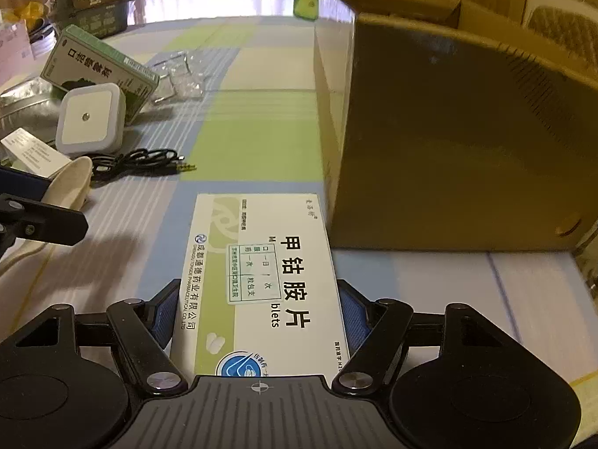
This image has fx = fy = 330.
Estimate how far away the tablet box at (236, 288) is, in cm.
13.2
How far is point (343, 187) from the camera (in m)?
0.16
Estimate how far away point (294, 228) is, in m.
0.15
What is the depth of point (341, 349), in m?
0.11
